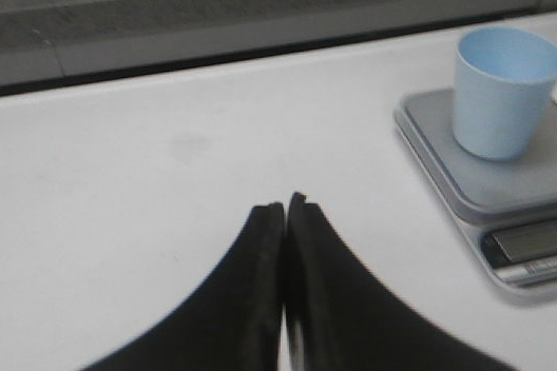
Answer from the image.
How big is the cup @ [505, 91] along its longest side? Tell me briefly. Answer: Maybe 105 mm.
